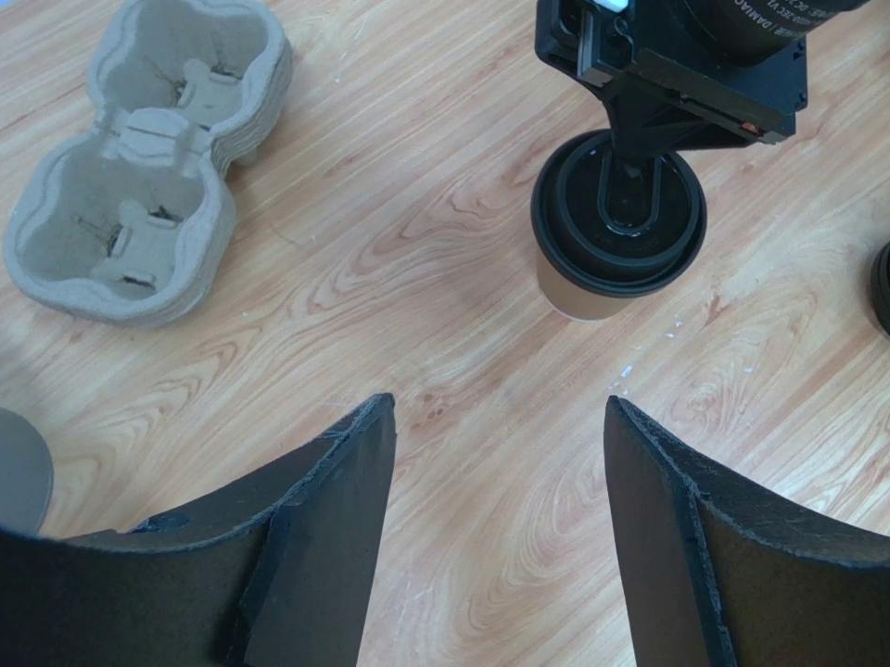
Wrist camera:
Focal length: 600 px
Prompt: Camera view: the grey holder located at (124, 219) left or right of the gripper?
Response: For the grey holder located at (124, 219), it's left.

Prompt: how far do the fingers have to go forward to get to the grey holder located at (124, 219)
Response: Close to 20.9 centimeters.

